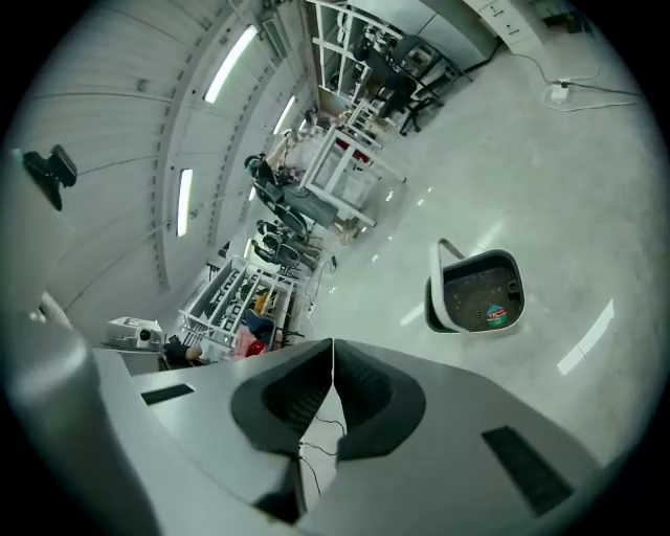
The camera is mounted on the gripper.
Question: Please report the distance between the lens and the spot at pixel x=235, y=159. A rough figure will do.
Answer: about 3.11 metres

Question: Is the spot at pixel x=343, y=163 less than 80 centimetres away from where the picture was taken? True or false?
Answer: false

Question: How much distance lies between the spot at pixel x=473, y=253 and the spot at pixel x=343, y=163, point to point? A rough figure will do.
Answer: about 1.25 metres

